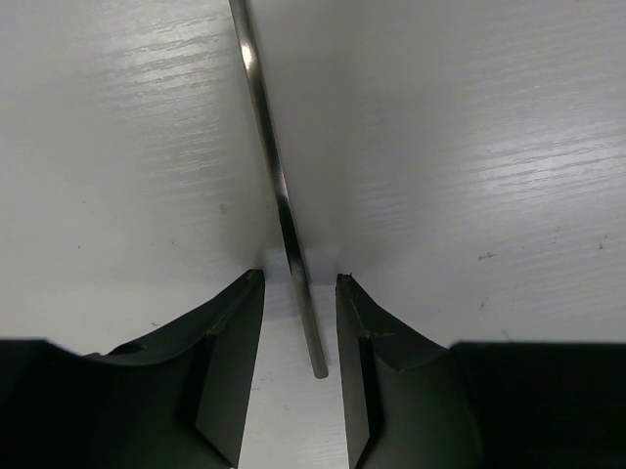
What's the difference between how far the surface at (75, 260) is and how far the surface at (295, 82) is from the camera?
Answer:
The surface at (75, 260) sits deeper in the scene than the surface at (295, 82), by 1.2 inches.
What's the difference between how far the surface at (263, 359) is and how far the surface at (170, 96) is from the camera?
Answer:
The surface at (263, 359) sits deeper in the scene than the surface at (170, 96), by 2.5 inches.
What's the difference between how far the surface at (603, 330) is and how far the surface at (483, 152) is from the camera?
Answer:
The surface at (603, 330) sits deeper in the scene than the surface at (483, 152), by 1.9 inches.
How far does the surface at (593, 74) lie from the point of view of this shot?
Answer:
The distance from the camera to the surface at (593, 74) comes out to 4.6 inches.
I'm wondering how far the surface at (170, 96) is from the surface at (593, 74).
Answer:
The surface at (593, 74) and the surface at (170, 96) sit about 5.1 inches from each other.
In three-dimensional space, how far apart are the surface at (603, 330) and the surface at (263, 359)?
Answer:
A string stretched from the surface at (603, 330) to the surface at (263, 359) would measure 6.3 inches.
